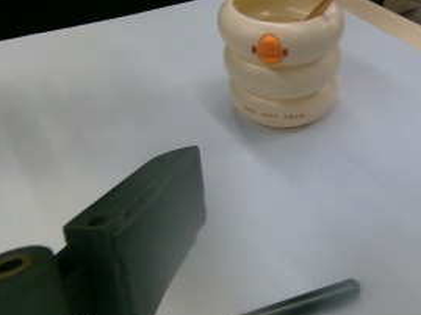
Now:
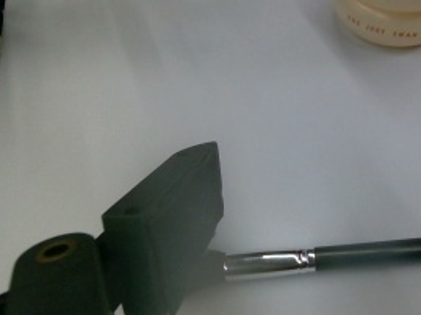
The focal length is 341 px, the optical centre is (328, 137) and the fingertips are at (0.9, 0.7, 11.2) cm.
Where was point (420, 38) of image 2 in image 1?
[307, 117]
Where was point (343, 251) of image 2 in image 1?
[264, 312]
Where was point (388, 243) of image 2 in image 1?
[303, 296]
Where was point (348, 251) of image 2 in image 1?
[268, 311]
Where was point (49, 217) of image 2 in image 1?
out of view
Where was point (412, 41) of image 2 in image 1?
[301, 121]
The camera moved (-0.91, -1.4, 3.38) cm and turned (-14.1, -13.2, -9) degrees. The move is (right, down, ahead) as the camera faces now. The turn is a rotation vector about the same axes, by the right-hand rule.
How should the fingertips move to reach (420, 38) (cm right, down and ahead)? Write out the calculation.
In image 1: (307, 117)
Lens distortion: small
With the camera's turn undone = (307, 117) rotated by (14.1, 13.2, 9) degrees = (398, 32)
Disparity in x = 398 - 420 = -22 px
Pixels from centre = 398 - 328 = 70 px
Depth = (focal length · move right - pixels from centre · move ahead) / disparity = (341 · (-0.91) - 70 · 3.38) / (-22) = (-310.31 - 236.6) / (-22) = -546.91 / (-22) = 24.9 cm
Right of the camera = (x - centre x) · depth / focal length = (420 - 328) · 24.9 / 341 = 6.7 cm
Down from the camera = (y - centre y) · depth / focal length = (38 - 137) · 24.9 / 341 = -7.2 cm
From the fingertips = (right, down, depth) - fingertips = (6.7, -7.2, 24.9) - (0.9, 0.7, 11.2) = (5.8, -7.9, 13.7) cm
Is that point where the fingertips would close? no
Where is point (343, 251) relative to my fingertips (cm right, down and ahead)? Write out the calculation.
In image 1: (264, 312)
Lens distortion: small
With the camera's turn undone = (264, 312) rotated by (14.1, 13.2, 9) degrees = (328, 209)
Disparity in y = 209 - 251 = -42 px
Pixels from centre = 209 - 137 = 72 px
Depth = (focal length · move down - pixels from centre · move ahead) / disparity = (341 · (-1.4) - 72 · 3.38) / (-42) = (-477.4 - 243.36) / (-42) = -720.76 / (-42) = 17.2 cm
Right of the camera = (x - centre x) · depth / focal length = (343 - 328) · 17.2 / 341 = 0.8 cm
Down from the camera = (y - centre y) · depth / focal length = (251 - 137) · 17.2 / 341 = 5.8 cm
From the fingertips = (right, down, depth) - fingertips = (0.8, 5.8, 17.2) - (0.9, 0.7, 11.2) = (-0.1, 5.1, 6.0) cm
Is that point where the fingertips would close? no
